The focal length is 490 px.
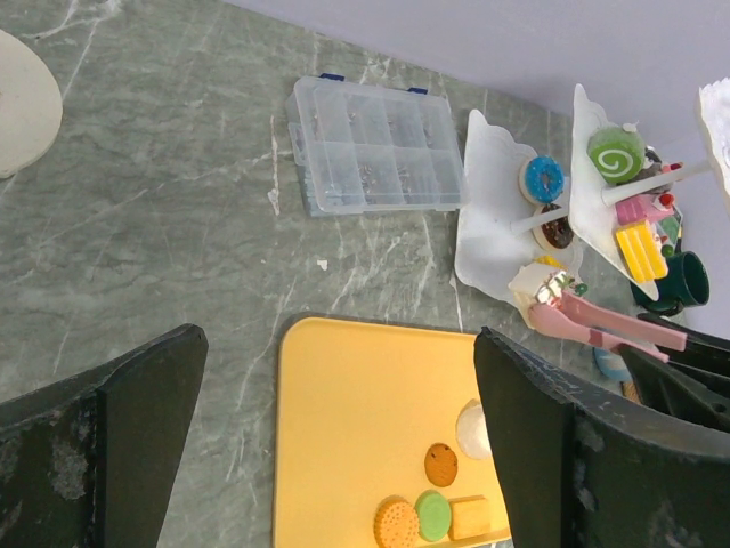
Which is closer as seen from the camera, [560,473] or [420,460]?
[560,473]

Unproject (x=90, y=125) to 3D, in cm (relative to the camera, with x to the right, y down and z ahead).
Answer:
(-22.2, -12.1, 39.3)

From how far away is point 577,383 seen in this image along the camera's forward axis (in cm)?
10.1

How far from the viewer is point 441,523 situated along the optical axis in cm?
49.1

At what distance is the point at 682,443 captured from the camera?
0.067 metres

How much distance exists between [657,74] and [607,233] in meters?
0.371

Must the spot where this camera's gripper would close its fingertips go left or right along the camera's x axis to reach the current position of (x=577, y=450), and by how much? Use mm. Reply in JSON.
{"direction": "right", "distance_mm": 43}

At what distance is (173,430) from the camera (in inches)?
4.87

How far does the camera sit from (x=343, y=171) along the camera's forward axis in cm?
48.3

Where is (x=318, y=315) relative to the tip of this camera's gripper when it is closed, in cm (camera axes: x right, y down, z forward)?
(-3.6, 2.2, 32.7)

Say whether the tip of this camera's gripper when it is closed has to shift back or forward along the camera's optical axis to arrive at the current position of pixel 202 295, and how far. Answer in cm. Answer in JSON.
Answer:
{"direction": "forward", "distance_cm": 26.6}

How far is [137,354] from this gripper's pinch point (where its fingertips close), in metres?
0.057

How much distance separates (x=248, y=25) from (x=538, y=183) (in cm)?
42.8

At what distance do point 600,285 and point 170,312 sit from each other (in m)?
0.649

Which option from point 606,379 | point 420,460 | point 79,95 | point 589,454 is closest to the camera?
point 589,454

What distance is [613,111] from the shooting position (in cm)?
84.9

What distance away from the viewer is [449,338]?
563 millimetres

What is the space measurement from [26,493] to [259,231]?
0.400m

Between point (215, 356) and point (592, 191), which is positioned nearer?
point (215, 356)

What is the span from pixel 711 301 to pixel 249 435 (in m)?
0.933

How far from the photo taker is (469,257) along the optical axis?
1.963ft

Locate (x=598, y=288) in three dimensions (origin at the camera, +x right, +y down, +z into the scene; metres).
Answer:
(0.364, 0.022, 0.771)

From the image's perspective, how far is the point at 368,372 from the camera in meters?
0.490

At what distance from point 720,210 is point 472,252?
0.642m

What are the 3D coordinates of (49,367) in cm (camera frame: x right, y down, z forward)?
(-22.3, 6.6, 34.1)

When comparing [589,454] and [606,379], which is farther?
[606,379]

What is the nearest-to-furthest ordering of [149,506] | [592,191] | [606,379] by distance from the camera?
[149,506], [592,191], [606,379]
